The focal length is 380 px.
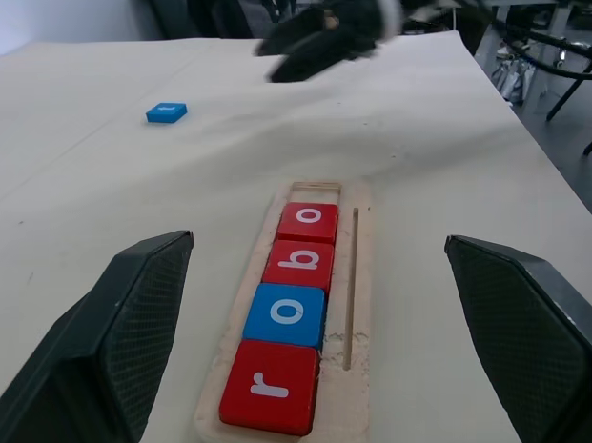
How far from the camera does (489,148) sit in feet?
0.96

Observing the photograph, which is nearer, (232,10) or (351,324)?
(351,324)

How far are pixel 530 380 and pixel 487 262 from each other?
2.5cm

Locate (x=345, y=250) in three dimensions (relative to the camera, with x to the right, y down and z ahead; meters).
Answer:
(0.025, 0.015, 0.192)

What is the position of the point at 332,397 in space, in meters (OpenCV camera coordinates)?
(0.013, 0.061, 0.129)

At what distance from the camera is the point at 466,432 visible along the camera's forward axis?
0.400 feet

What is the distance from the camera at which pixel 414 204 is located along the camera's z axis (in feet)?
0.77

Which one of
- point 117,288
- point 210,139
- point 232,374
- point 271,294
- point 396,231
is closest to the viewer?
point 117,288

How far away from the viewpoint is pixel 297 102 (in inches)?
15.43

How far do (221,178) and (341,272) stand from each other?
5.29 inches

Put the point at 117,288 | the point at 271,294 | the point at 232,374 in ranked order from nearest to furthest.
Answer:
1. the point at 117,288
2. the point at 232,374
3. the point at 271,294

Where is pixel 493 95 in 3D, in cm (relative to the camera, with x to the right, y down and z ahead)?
(20.2, -12.9, 38.3)

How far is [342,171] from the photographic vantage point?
0.27 m

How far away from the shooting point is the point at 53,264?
209 mm

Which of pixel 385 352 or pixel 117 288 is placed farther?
pixel 385 352

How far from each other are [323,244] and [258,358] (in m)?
0.07

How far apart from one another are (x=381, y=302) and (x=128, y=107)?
37.3 centimetres

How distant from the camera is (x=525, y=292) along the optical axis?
0.07m

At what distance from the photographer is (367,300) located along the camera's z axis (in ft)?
0.54

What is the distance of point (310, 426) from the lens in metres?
0.12

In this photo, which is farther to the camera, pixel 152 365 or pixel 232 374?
pixel 232 374

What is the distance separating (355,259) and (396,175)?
10.0 cm

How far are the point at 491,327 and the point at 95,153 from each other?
0.34 m
